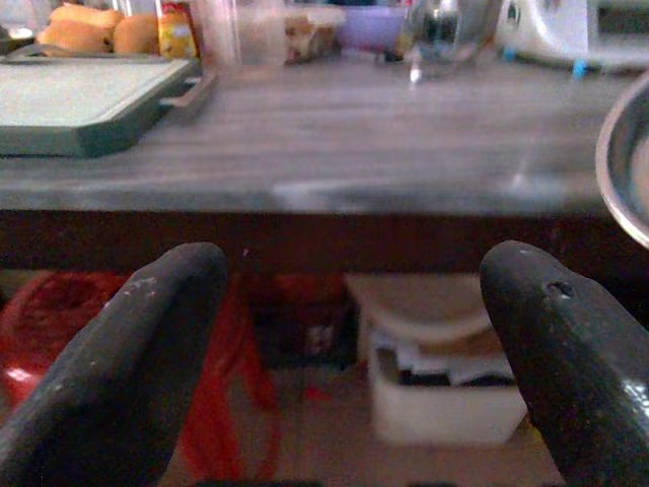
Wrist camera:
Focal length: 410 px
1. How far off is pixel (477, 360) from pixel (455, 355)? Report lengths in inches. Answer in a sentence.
The real-world distance between pixel (455, 355) and pixel (477, 360) is approximately 1.4 in.
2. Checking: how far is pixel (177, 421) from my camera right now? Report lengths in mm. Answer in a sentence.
The camera sees pixel (177, 421) at a depth of 75 mm.
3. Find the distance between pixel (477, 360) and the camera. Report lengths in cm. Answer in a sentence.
The range from the camera to pixel (477, 360) is 69.5 cm.
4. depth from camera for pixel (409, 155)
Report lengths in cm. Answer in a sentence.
The estimated depth of pixel (409, 155) from the camera is 29.9 cm.
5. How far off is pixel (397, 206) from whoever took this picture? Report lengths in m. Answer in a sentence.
From the lens, pixel (397, 206) is about 0.257 m away.
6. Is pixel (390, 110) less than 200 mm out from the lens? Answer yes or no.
No
